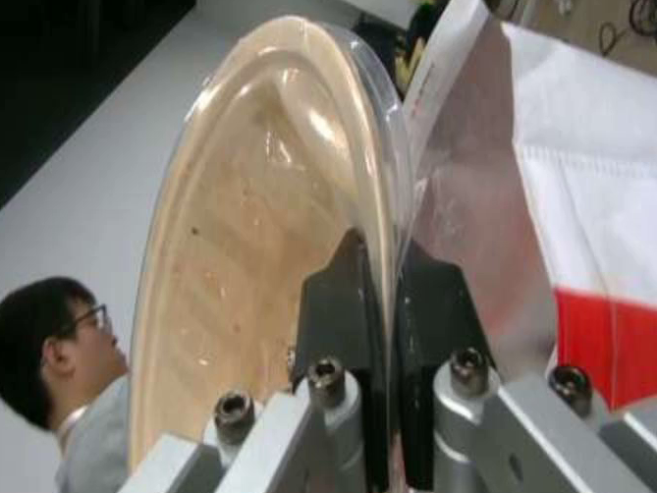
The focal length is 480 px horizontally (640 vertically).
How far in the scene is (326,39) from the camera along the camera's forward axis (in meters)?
0.146

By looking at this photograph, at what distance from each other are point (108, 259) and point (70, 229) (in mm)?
327

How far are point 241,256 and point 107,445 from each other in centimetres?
81.4

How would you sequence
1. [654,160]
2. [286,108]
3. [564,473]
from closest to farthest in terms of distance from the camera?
[564,473]
[286,108]
[654,160]

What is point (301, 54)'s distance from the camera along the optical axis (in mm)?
153

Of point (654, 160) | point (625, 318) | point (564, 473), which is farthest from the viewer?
point (654, 160)

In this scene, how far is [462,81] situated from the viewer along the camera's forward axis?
0.360m

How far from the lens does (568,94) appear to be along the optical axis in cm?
27.9

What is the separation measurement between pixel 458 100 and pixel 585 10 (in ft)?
7.462

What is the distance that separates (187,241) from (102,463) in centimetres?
80.3

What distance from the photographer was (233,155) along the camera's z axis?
0.192 m

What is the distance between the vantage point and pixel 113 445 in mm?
877

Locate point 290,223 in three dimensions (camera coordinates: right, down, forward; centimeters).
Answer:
(-1.4, -0.7, 18.7)

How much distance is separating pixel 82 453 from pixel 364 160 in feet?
3.063

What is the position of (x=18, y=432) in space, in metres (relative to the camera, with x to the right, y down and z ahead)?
(-1.743, 0.784, 2.737)

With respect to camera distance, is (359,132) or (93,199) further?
(93,199)

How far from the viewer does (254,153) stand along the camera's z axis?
18.7 cm

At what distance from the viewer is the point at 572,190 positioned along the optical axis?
24.1 cm

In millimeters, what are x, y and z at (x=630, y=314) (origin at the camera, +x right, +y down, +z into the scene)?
(130, 22, 203)

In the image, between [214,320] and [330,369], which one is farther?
[214,320]

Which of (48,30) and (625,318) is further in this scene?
(48,30)

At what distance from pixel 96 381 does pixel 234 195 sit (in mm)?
910

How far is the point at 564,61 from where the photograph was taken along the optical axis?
0.292 meters
